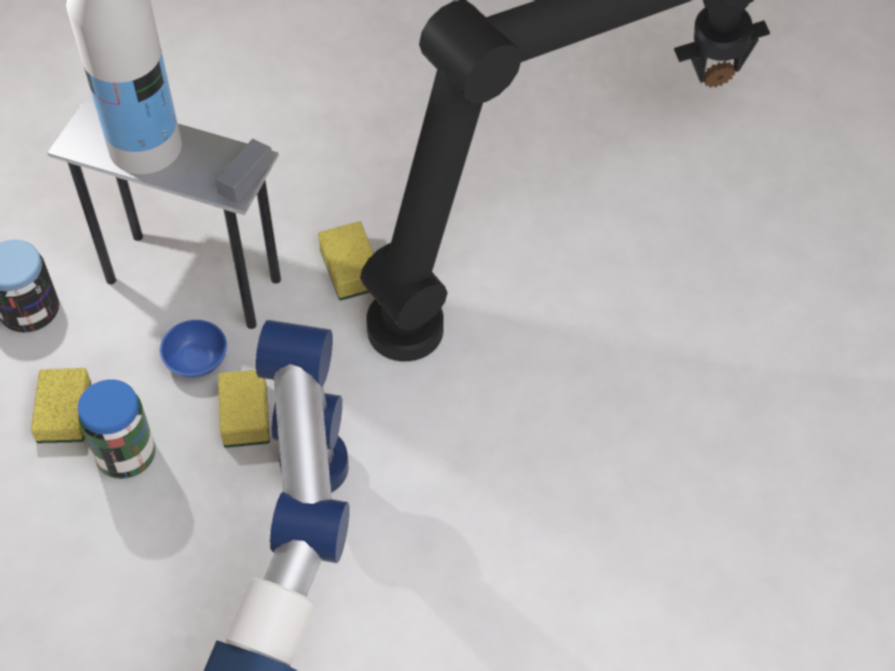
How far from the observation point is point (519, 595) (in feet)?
5.621

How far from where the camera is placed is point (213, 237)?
200.9cm

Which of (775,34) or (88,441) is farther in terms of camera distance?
(775,34)

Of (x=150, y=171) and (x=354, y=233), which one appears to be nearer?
(x=150, y=171)

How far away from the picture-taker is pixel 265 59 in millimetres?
2198

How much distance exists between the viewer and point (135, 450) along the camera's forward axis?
1.754 m

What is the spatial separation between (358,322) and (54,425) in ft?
1.342

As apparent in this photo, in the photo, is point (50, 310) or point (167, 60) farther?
point (167, 60)

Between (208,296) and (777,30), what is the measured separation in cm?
96.6

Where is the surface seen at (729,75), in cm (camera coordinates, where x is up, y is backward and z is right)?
(34.7, -194.6, 37.6)

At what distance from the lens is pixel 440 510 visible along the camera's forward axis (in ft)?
5.826

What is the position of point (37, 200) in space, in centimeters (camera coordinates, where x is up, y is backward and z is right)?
(18.9, -204.4, -57.4)

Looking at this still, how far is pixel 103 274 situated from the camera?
1973 mm

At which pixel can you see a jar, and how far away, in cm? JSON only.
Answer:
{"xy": [116, 429], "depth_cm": 170.3}

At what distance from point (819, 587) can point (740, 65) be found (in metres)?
0.689

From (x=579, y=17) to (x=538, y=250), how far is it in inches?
17.99

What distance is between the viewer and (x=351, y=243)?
1.955 m

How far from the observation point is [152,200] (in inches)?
80.50
